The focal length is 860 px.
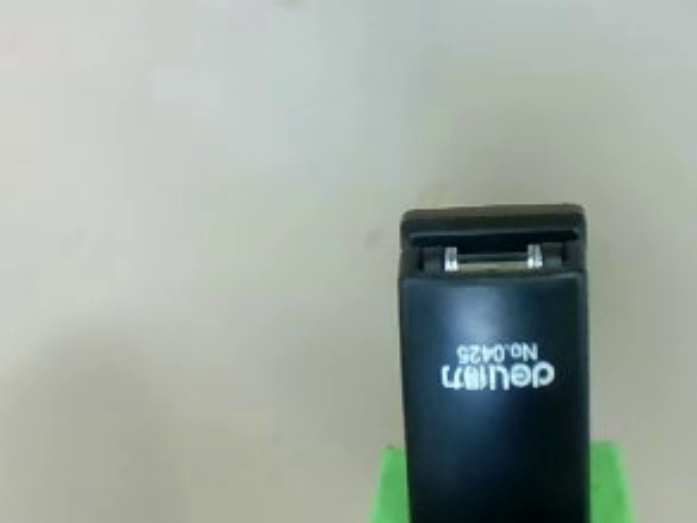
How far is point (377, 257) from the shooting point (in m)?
0.28

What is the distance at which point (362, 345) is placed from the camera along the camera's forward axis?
29.5 centimetres

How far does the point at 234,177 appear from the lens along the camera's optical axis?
280 mm

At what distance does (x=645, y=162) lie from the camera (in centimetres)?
26.8

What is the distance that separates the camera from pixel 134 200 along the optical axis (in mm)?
285

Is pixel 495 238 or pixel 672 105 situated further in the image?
pixel 672 105

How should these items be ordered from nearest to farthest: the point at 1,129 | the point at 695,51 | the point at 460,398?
the point at 460,398 → the point at 695,51 → the point at 1,129

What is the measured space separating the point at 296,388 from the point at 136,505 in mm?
84

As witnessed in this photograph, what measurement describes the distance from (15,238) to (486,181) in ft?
0.54

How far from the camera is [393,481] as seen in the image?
0.15 m

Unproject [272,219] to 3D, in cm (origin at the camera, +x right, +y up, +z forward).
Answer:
(-2.5, 1.4, 28.4)

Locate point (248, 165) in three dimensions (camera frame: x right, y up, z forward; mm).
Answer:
(-33, 31, 278)

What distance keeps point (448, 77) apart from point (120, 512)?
206 millimetres

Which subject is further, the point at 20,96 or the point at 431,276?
the point at 20,96

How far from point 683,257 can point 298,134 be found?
0.14m

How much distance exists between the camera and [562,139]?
0.27 metres

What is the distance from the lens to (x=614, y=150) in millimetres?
268
